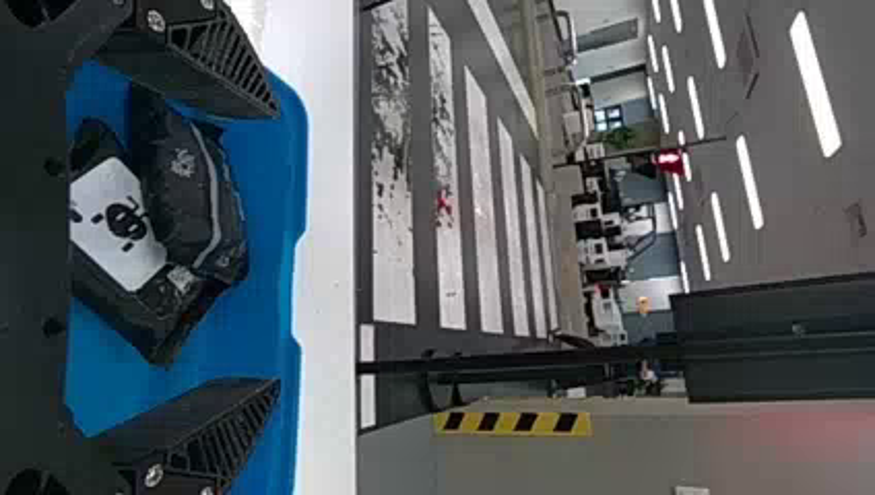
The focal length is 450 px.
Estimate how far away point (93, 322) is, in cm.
27.1
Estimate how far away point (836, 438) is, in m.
1.747
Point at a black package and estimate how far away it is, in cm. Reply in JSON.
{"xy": [190, 190], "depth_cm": 28.9}
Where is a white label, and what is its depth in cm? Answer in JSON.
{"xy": [110, 227], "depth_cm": 26.1}
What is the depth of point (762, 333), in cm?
130.2
